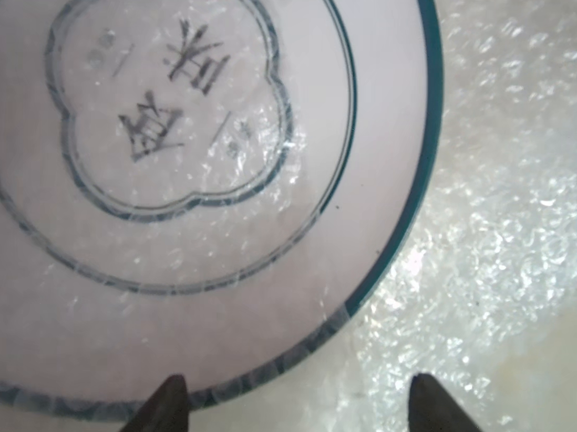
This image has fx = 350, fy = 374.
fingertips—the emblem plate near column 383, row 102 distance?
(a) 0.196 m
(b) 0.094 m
(b)
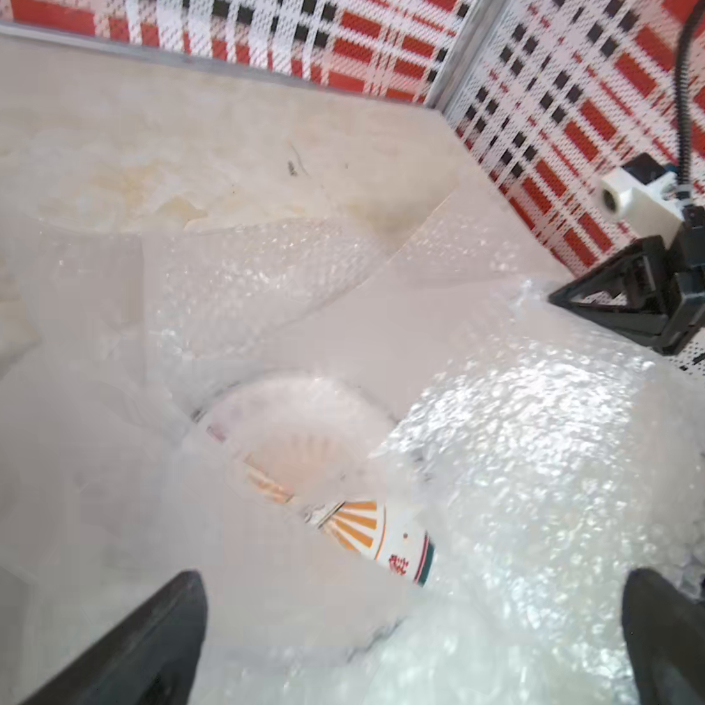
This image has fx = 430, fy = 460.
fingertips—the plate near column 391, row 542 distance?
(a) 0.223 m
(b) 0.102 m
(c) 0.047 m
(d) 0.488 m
(a)
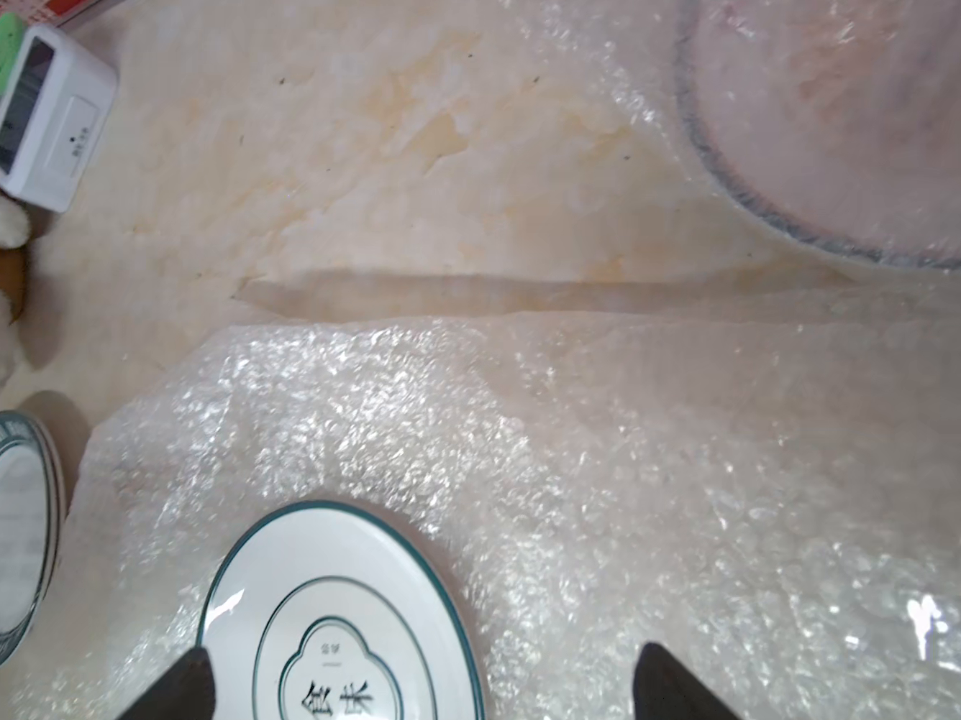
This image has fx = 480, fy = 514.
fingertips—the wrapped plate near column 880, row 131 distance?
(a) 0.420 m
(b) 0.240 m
(b)
